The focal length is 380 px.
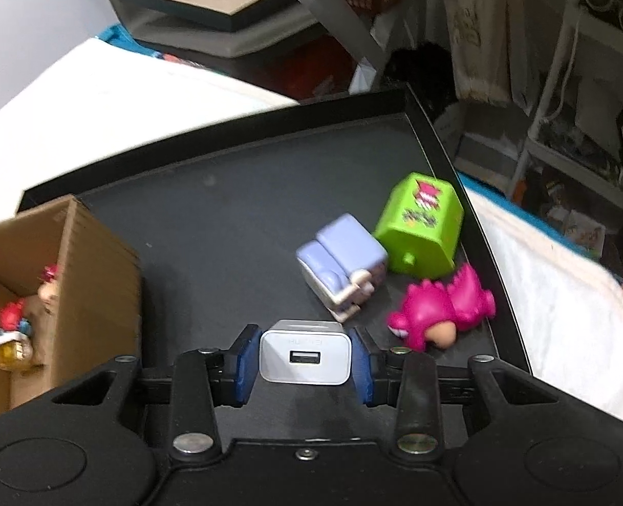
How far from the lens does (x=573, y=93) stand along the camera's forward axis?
513mm

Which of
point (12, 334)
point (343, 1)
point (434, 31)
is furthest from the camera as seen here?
point (434, 31)

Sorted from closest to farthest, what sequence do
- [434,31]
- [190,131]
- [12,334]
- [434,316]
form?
[434,316], [12,334], [190,131], [434,31]

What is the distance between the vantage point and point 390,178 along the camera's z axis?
0.29m

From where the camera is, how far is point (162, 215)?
12.16 inches

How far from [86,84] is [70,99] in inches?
1.40

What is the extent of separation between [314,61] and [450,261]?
57.8 cm

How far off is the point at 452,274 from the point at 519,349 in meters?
0.07

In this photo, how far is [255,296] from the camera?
10.31 inches

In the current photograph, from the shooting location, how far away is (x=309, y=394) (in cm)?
22.5

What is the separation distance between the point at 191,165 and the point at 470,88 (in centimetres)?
45.8

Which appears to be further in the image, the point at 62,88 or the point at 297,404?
the point at 62,88

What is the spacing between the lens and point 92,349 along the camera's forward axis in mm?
181

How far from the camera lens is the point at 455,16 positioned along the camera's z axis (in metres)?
0.47

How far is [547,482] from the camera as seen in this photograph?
0.138 feet

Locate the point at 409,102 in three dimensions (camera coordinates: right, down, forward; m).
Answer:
(0.087, -0.132, 0.310)

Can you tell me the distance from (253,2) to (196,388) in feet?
1.94

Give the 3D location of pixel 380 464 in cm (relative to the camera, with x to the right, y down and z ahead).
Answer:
(1.1, 3.4, 5.4)

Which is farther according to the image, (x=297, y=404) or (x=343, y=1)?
(x=343, y=1)

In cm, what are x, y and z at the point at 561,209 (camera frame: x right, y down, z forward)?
(40.4, -6.6, 51.8)

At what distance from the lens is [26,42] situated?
1.03 m

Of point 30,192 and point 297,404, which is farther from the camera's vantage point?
point 30,192

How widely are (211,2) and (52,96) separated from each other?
320 millimetres
